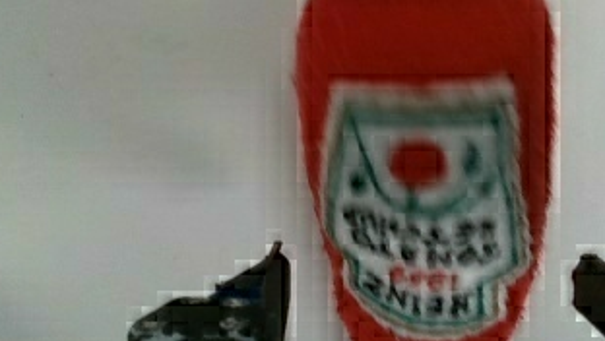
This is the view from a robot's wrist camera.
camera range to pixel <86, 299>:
199 mm.
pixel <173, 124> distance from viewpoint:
199 mm.
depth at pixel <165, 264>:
198 mm.
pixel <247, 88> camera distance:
200 mm.
